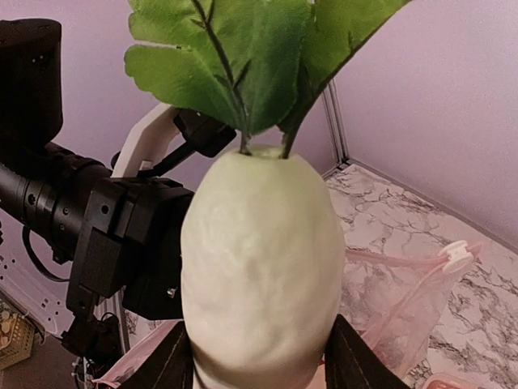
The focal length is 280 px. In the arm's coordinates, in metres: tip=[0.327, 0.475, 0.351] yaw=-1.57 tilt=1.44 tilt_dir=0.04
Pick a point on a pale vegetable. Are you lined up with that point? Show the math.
Pale vegetable: pixel (263, 235)
Where the gripper would land if lowered straight down: (255, 333)
Offset right in the image ≈ 0.017 m
Offset up in the image ≈ -0.001 m
Image right, in the arm's axes = (cos(yaw), sin(yaw)) = (cos(-1.57), sin(-1.57)) = (0.001, -1.000)
Image up, in the arm's axes = (-sin(yaw), cos(yaw)) = (1.000, 0.001)
Move = offset right * image right + offset up * image up = 0.017 * (0.001, -1.000) + (-0.001) * (1.000, 0.001) = (-0.001, -0.017) m
Goal = tip + move = (0.327, 0.475) + (-0.001, -0.017) = (0.326, 0.458) m
Distance to move = sqrt((-0.001)^2 + (-0.017)^2) = 0.017 m
Lined up (within 0.02 m)? 0.017 < 0.02, so yes
